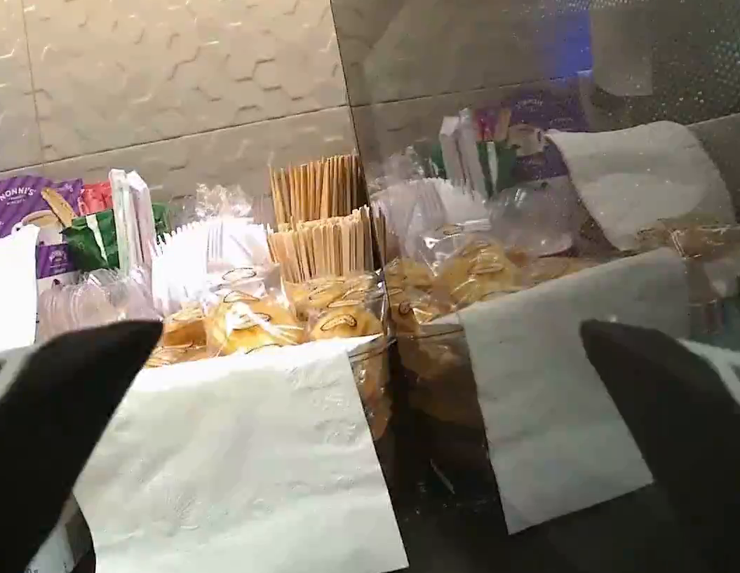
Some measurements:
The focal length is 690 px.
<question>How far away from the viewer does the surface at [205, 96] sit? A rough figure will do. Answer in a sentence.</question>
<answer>It's about 74cm away.</answer>
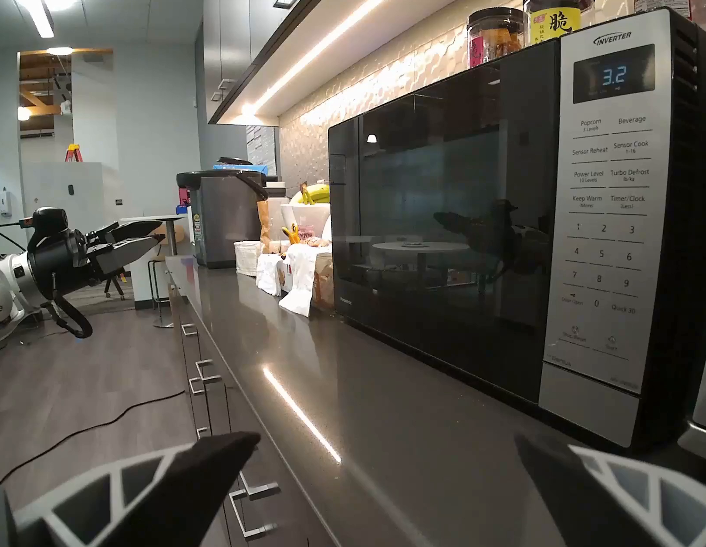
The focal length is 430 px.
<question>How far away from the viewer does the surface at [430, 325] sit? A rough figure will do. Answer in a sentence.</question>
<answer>It's about 46cm away.</answer>
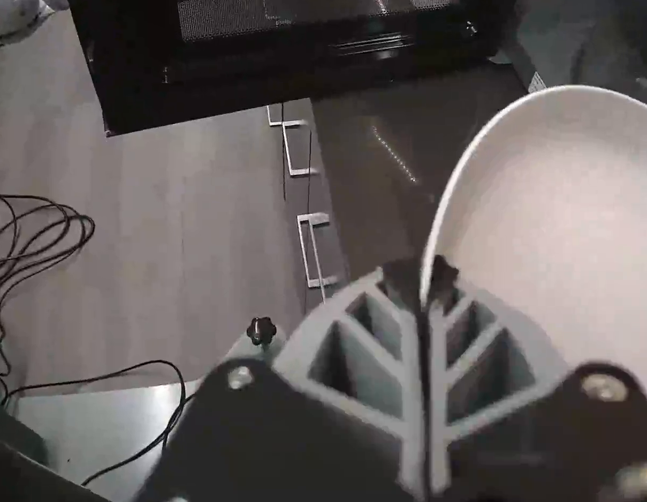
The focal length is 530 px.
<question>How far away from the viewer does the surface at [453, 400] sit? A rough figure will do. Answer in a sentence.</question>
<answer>It's about 9cm away.</answer>
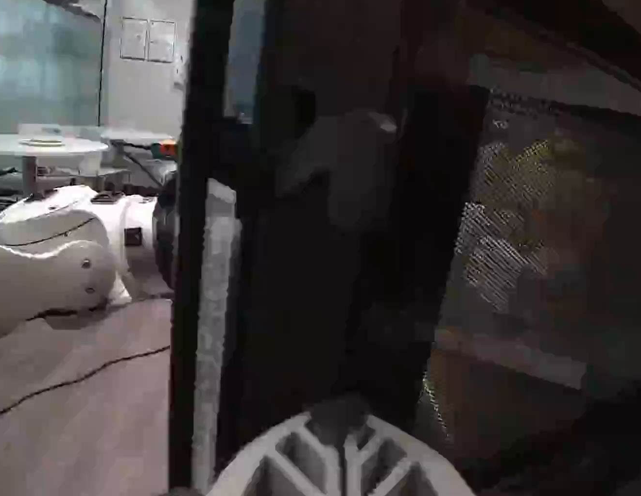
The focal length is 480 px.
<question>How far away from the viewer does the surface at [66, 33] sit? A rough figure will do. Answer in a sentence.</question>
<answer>It's about 396cm away.</answer>
